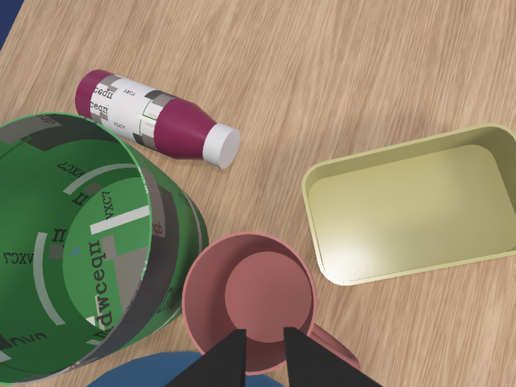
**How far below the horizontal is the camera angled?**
73°

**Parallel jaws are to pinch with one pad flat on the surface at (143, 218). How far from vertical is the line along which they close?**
0°

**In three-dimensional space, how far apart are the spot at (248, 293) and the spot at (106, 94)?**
17.4 cm

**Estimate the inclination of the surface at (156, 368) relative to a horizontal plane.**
17°

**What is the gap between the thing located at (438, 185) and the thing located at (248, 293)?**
0.6 cm

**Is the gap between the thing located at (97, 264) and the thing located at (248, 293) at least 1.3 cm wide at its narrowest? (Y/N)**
N

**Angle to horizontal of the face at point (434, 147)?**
90°

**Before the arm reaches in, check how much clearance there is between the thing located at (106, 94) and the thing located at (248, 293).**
5.9 cm

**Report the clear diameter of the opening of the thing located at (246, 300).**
6.9 cm

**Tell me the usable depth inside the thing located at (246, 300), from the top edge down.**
6.1 cm

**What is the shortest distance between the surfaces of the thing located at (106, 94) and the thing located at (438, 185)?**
5.9 cm

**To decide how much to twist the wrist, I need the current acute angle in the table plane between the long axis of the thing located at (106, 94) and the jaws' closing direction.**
28°

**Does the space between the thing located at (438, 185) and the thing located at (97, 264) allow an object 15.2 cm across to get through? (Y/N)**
N

